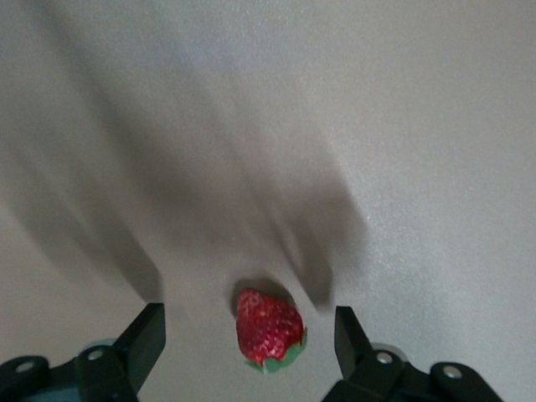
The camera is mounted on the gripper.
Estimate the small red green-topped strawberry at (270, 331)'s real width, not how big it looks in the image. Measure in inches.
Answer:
1.3 inches
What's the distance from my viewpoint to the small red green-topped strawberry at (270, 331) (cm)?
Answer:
14.2 centimeters
